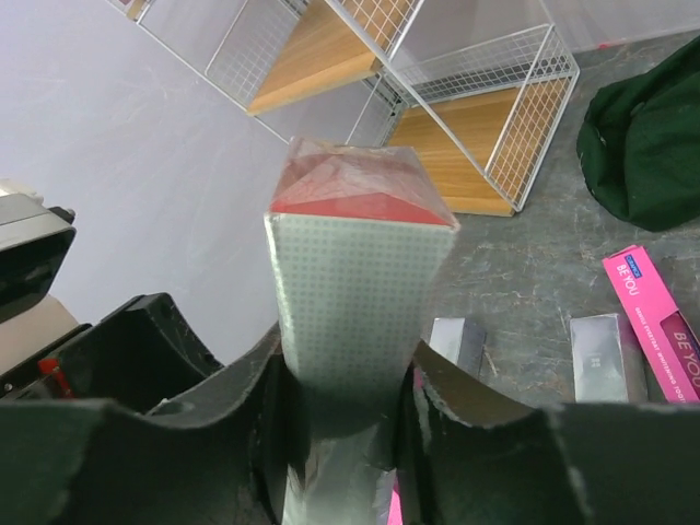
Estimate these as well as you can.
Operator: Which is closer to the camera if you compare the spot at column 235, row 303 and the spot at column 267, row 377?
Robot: the spot at column 267, row 377
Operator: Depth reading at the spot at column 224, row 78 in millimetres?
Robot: about 668 mm
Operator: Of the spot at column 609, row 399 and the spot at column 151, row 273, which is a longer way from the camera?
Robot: the spot at column 151, row 273
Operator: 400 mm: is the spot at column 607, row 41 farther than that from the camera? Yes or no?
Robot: yes
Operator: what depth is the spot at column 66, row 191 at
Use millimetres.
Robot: about 594 mm
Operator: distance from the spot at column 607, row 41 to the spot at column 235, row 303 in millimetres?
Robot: about 663 mm
